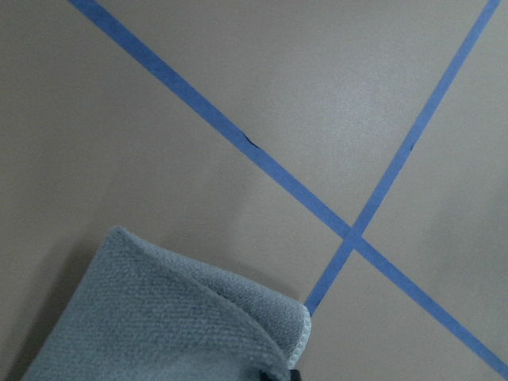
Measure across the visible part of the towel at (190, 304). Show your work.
Physical size ≈ 12.4 cm
Opposite edges: (69, 304), (300, 304)
Size in the image = 300 − 69 = 231 px
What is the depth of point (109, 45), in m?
0.200
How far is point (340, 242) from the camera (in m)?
0.249
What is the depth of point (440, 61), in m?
0.283
